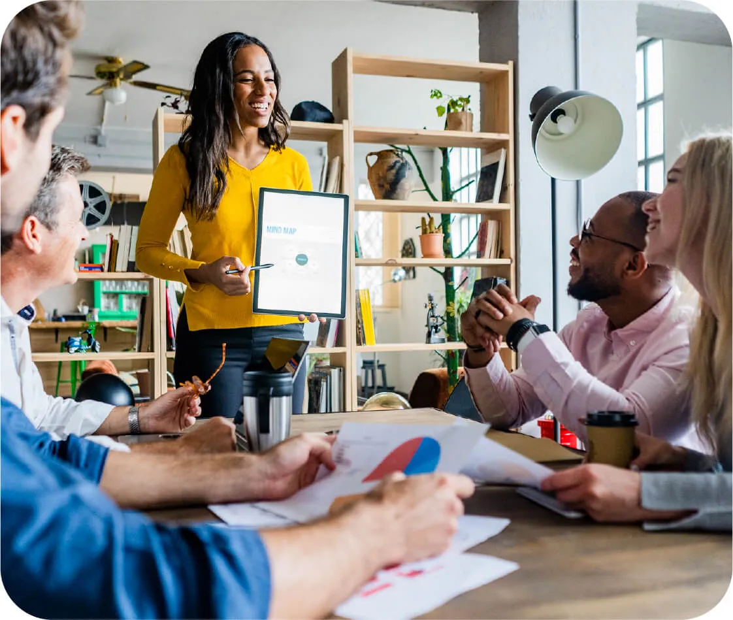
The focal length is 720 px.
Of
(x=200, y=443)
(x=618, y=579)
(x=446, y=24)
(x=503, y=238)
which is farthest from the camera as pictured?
(x=446, y=24)

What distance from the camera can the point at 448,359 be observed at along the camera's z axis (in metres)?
4.31

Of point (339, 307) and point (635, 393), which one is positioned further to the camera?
point (339, 307)

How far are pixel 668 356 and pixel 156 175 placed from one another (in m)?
1.61

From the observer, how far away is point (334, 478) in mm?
999

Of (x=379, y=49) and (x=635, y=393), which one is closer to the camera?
(x=635, y=393)

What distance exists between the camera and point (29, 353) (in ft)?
4.90

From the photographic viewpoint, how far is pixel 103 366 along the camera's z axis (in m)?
5.01

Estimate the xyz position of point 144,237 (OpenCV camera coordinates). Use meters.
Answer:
(-0.70, -0.23, 2.27)

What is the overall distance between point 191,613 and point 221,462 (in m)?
0.45

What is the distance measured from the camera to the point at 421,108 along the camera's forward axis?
8047 mm

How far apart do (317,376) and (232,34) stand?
6.82 feet

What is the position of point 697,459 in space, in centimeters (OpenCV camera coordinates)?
(48, 22, 106)

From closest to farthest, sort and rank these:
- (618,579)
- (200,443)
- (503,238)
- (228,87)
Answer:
1. (618,579)
2. (200,443)
3. (228,87)
4. (503,238)

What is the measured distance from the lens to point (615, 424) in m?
1.03

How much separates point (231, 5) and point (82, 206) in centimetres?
420

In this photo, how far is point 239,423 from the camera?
149 centimetres

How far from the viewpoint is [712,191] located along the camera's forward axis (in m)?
1.21

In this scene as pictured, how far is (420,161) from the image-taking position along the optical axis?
10.0 metres

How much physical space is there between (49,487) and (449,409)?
1579mm

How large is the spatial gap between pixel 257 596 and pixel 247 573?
20mm

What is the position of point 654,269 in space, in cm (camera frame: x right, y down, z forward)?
(67, -9, 168)

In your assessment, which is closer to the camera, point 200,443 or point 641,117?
point 200,443
